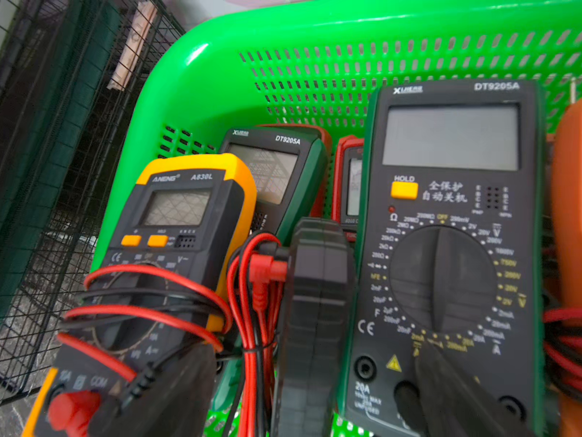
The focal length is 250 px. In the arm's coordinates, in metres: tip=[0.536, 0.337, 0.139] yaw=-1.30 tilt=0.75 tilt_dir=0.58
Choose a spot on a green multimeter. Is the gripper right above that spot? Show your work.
Green multimeter: at (447, 226)
Where the gripper would land: (317, 357)
Offset right in the picture ≈ 0.058 m
Offset up in the picture ≈ 0.051 m
Picture right, in the arm's axes = (cos(yaw), sin(yaw)) = (cos(-1.30), sin(-1.30)) = (0.267, -0.964)
Picture up, in the arm's axes = (-sin(yaw), cos(yaw)) = (0.964, 0.267)
Move = offset right · picture right + offset up · picture up = 0.058 · (0.267, -0.964) + 0.051 · (0.964, 0.267) = (0.065, -0.042) m
New position = tip + move = (0.536, 0.337) + (0.065, -0.042) = (0.601, 0.295) m
Length of the move = √(0.065² + (-0.042)²) = 0.077 m
Lined up (within 0.02 m)? 0.077 ≥ 0.02, so no
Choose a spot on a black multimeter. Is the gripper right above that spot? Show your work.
Black multimeter: at (316, 295)
Where the gripper would land: (317, 357)
Offset right in the picture ≈ 0.003 m
Offset up in the picture ≈ 0.022 m
Picture right, in the arm's axes = (cos(yaw), sin(yaw)) = (cos(-1.30), sin(-1.30)) = (0.267, -0.964)
Picture up, in the arm's axes = (-sin(yaw), cos(yaw)) = (0.964, 0.267)
Move = offset right · picture right + offset up · picture up = 0.003 · (0.267, -0.964) + 0.022 · (0.964, 0.267) = (0.022, 0.003) m
New position = tip + move = (0.536, 0.337) + (0.022, 0.003) = (0.558, 0.340) m
Length of the move = √(0.022² + 0.003²) = 0.022 m
Lined up (within 0.02 m)? 0.022 ≥ 0.02, so no
